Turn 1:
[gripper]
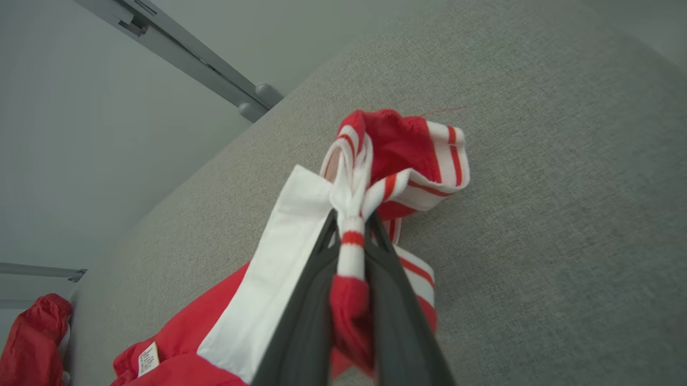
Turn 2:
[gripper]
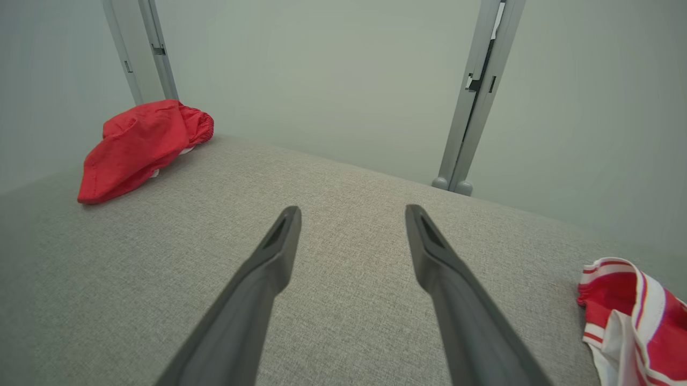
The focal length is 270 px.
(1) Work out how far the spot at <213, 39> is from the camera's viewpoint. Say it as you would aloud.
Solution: Seven hundred thirty-eight millimetres
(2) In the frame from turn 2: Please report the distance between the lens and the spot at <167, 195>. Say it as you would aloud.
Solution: Three hundred forty-six millimetres
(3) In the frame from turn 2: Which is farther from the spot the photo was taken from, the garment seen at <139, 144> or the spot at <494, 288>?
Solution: The garment seen at <139, 144>
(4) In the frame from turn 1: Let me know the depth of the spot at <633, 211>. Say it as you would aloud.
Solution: One hundred forty-one millimetres
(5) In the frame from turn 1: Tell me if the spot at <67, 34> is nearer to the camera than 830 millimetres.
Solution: Yes
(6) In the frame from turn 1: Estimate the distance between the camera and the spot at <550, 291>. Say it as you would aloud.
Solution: One hundred forty-nine millimetres
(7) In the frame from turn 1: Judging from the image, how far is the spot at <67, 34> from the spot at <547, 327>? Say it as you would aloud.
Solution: Seven hundred sixteen millimetres
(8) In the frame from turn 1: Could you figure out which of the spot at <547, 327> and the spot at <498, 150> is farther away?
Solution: The spot at <498, 150>
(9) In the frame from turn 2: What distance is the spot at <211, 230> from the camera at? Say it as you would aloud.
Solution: Two hundred ninety-one millimetres
